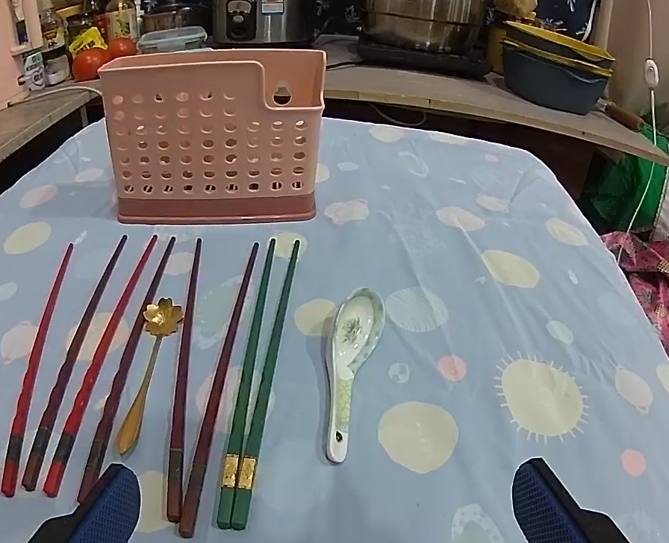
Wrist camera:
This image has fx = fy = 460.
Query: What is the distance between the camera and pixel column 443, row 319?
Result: 324 mm
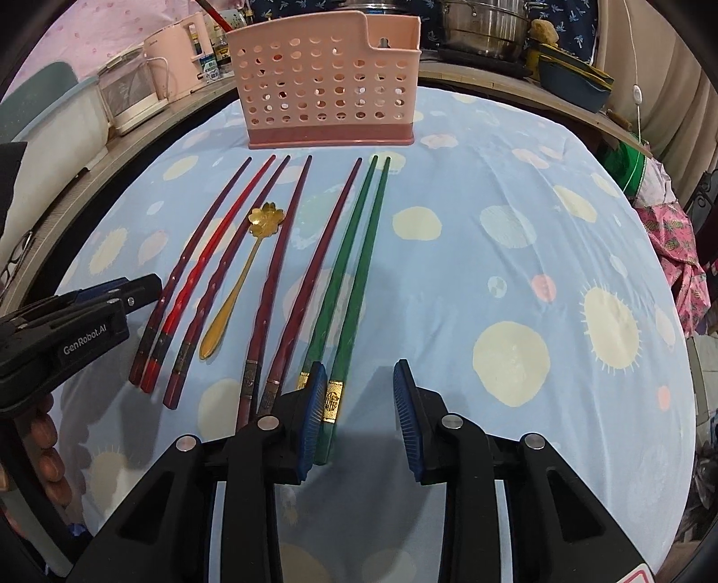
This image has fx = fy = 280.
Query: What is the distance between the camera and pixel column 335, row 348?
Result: 138 mm
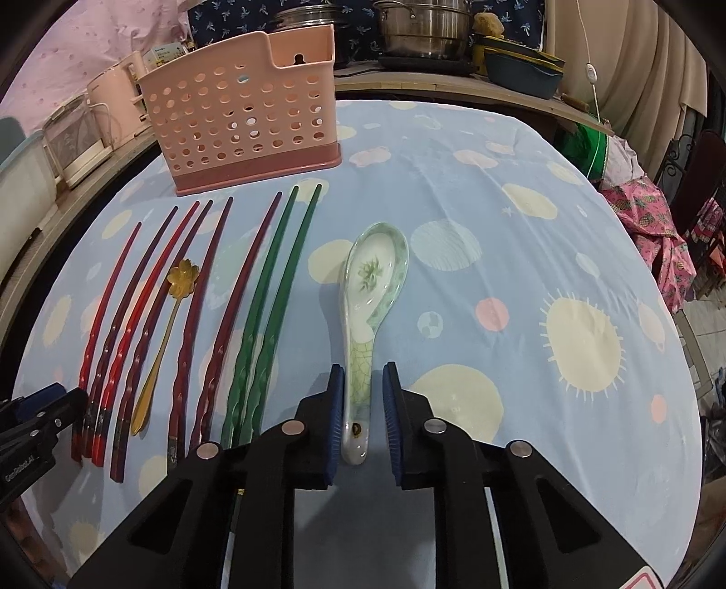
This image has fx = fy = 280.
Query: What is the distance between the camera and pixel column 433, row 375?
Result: 125 mm
